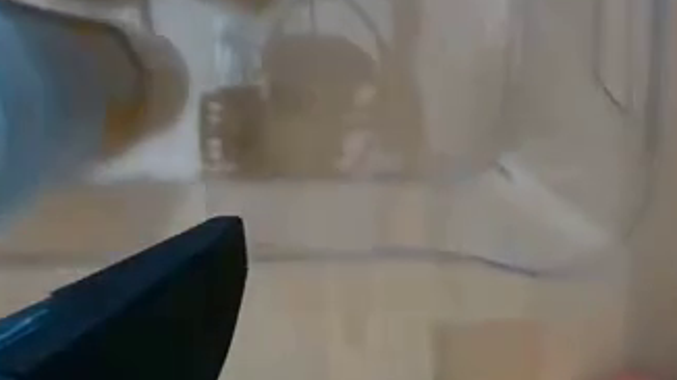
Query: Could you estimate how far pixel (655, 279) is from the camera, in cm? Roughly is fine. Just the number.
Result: 30
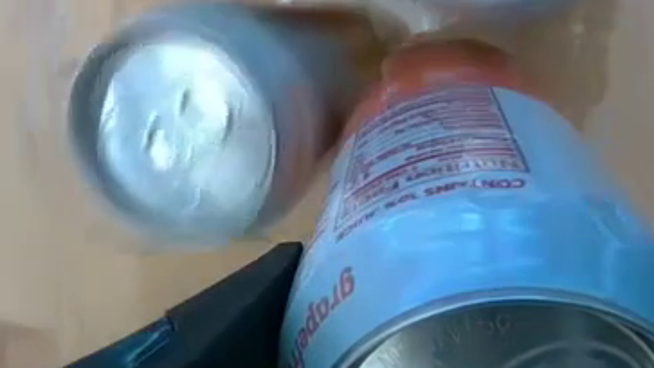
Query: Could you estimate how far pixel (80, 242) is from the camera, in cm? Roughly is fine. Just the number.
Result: 32
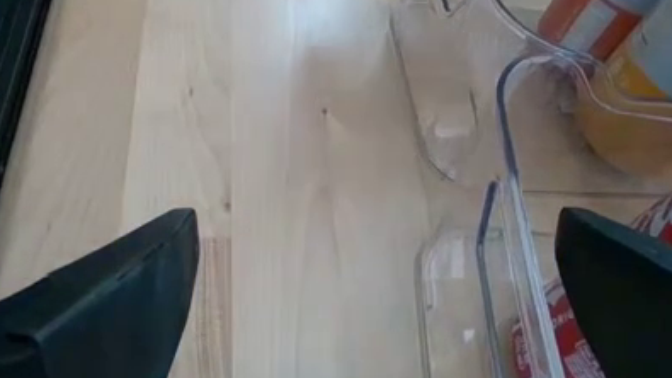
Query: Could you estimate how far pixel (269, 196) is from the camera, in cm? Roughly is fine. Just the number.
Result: 27
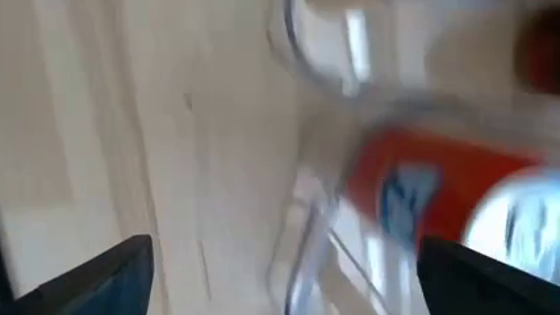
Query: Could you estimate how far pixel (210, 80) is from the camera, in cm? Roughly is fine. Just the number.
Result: 26
